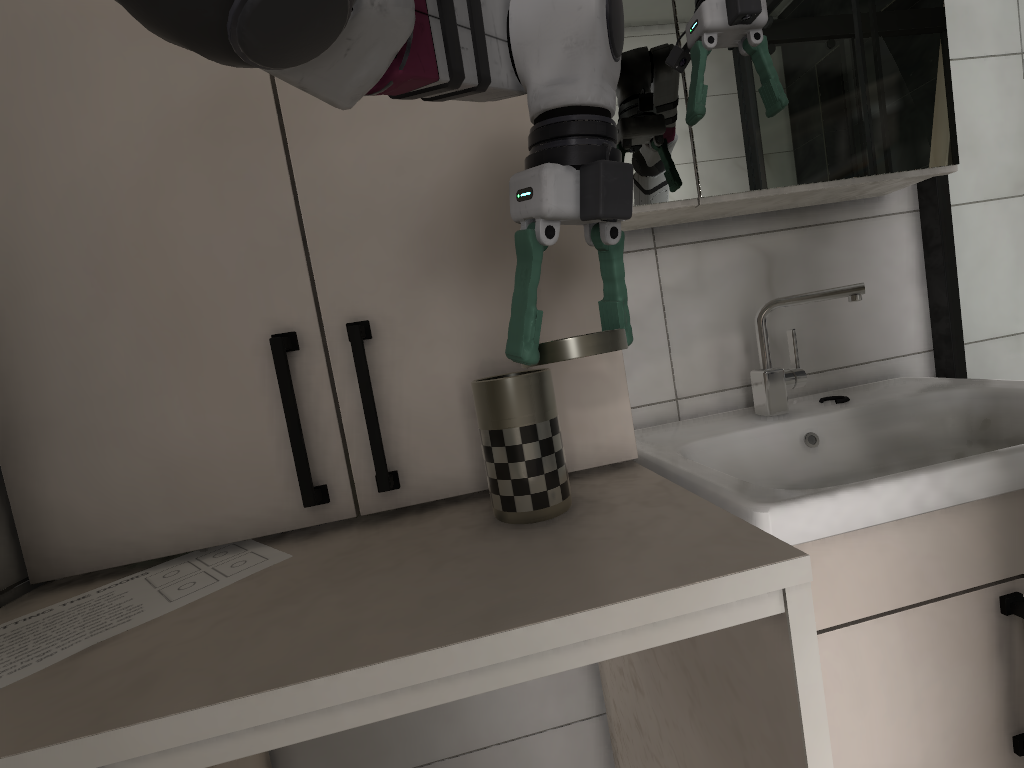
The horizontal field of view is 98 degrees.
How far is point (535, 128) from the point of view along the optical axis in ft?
1.000

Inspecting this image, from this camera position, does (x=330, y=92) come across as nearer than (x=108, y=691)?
Yes

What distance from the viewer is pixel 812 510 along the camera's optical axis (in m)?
0.427

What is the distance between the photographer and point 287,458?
47.5 centimetres

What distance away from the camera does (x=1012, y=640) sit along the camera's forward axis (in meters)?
0.490

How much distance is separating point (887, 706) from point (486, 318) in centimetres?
59.7

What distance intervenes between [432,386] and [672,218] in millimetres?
576

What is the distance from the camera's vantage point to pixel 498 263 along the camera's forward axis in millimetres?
497

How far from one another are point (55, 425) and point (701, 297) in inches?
37.68

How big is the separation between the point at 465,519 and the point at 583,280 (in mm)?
294

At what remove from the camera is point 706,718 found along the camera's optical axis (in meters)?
0.430

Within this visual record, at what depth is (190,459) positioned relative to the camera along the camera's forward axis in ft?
1.514

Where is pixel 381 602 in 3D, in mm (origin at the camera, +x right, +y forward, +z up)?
(-91, 310, -153)

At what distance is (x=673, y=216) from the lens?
2.591 ft

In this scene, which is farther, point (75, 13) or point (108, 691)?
point (75, 13)

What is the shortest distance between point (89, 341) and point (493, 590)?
47.1cm

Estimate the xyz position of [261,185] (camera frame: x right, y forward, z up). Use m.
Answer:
(-0.259, 0.459, 0.206)

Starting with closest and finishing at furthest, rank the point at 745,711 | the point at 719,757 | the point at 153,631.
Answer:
the point at 153,631
the point at 745,711
the point at 719,757

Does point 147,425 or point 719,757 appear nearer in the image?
point 719,757

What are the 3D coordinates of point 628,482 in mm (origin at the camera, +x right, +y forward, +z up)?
(124, 473, -105)

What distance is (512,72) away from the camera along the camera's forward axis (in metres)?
0.308

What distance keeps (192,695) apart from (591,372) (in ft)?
1.398

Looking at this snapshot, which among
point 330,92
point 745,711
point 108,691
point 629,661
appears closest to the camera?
point 330,92
